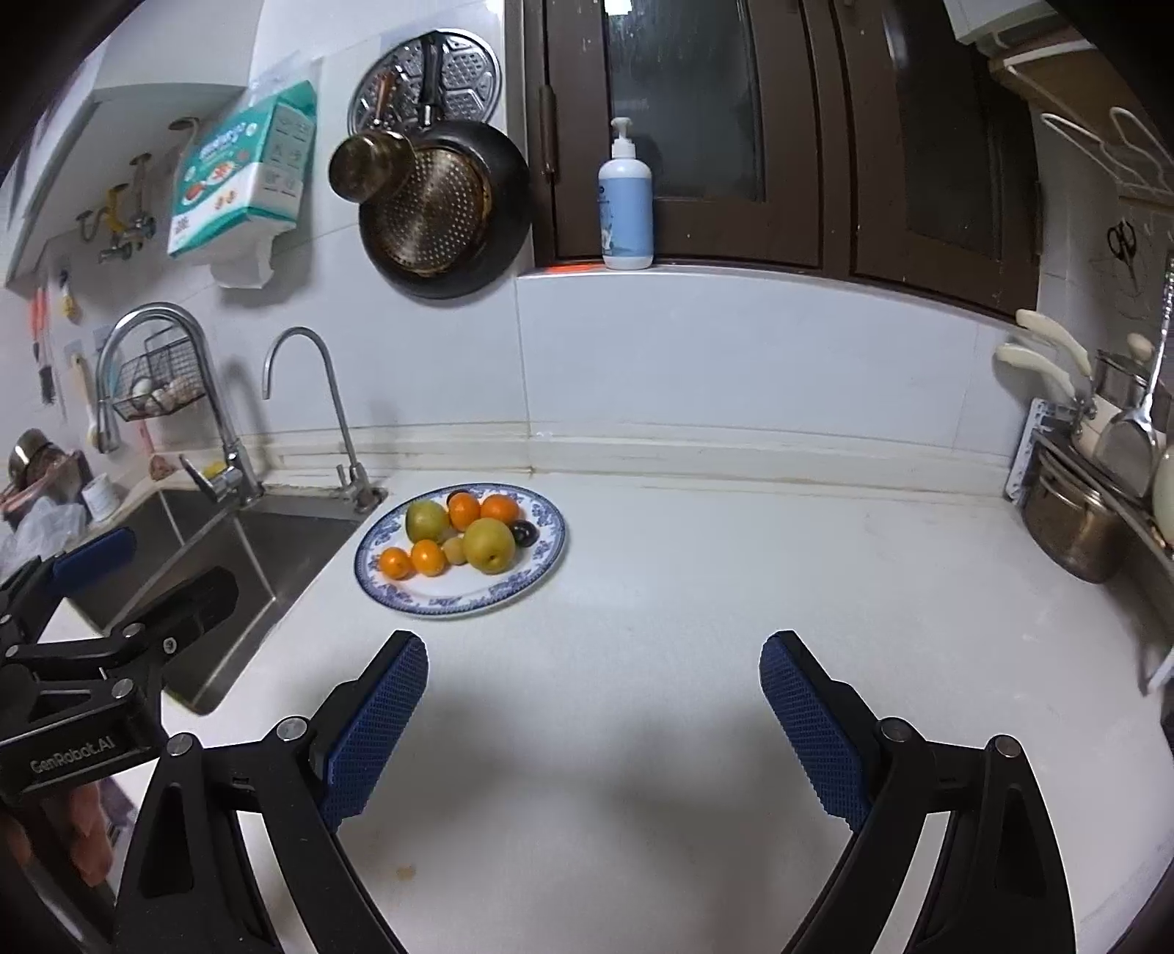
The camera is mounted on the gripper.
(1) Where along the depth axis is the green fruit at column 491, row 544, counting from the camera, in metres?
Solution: 0.393 m
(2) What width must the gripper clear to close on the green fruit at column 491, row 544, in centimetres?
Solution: 4.7 cm
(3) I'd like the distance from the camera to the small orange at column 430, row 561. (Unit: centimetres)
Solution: 39.9 cm
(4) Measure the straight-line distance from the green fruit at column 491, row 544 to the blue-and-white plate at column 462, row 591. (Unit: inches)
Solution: 1.9 in
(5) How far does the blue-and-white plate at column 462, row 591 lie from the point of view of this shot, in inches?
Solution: 15.2 in
